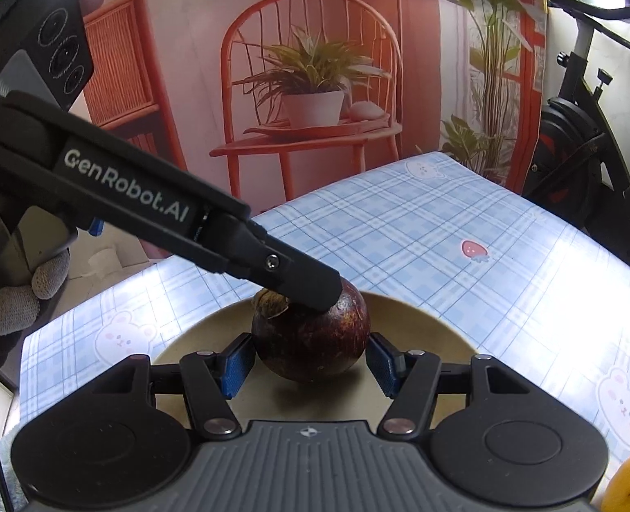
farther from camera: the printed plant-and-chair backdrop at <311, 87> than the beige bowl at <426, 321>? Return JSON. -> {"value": true}
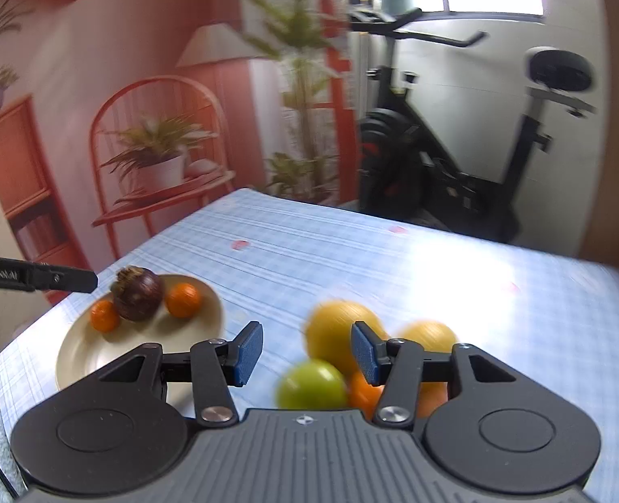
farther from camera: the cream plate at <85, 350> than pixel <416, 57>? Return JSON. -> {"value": false}
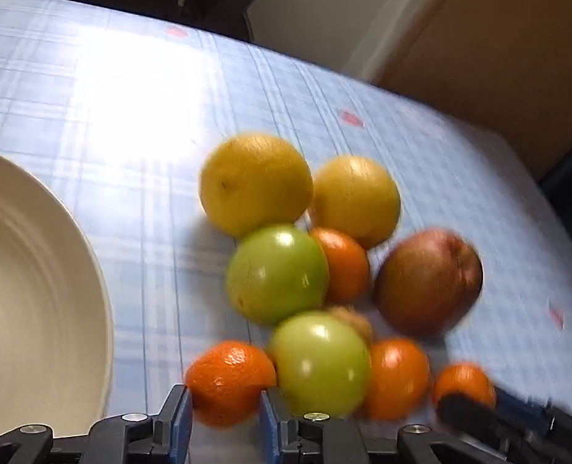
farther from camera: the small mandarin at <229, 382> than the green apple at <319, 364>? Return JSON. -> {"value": false}
